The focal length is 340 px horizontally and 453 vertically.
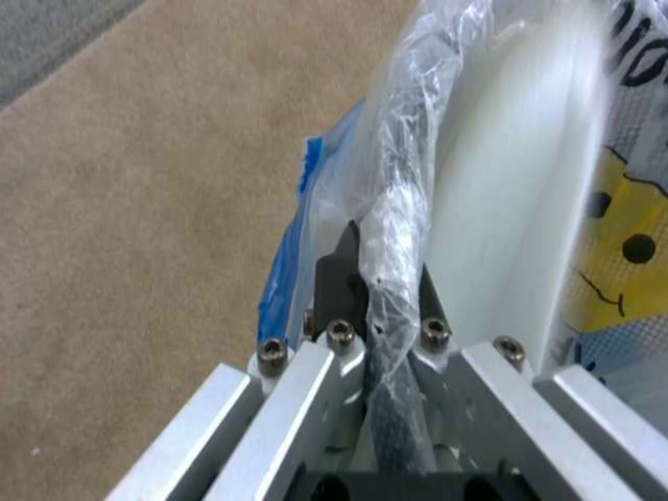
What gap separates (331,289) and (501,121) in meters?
0.114

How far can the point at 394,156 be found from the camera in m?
0.118

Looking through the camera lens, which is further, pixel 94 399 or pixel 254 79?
pixel 254 79

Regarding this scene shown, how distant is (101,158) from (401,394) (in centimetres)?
47.0

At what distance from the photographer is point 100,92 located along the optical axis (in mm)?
461

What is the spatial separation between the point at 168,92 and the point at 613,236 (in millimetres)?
532

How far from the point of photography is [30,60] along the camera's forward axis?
45.2 centimetres

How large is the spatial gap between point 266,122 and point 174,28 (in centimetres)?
19.8

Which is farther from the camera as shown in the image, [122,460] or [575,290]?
[122,460]

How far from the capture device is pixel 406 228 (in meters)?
0.111

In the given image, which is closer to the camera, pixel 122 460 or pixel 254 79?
pixel 122 460

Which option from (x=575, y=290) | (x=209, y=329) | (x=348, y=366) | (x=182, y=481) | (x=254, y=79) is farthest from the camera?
(x=254, y=79)

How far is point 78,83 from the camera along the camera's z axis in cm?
45.6

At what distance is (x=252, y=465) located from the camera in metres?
0.063

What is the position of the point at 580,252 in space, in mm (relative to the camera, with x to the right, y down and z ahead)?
(150, -1, 202)

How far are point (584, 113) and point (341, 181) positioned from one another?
5.05 inches

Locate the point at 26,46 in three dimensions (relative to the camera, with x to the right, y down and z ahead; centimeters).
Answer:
(-41.5, -21.2, 45.7)

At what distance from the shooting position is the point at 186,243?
41.6 centimetres

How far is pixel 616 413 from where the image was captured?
2.82 inches

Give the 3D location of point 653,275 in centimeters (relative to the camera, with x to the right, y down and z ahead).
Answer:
(17.2, 0.8, 18.0)

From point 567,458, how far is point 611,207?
0.172 m

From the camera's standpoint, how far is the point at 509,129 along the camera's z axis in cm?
16.8

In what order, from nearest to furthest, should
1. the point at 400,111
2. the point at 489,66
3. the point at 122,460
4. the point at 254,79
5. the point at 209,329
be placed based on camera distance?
the point at 400,111, the point at 489,66, the point at 122,460, the point at 209,329, the point at 254,79
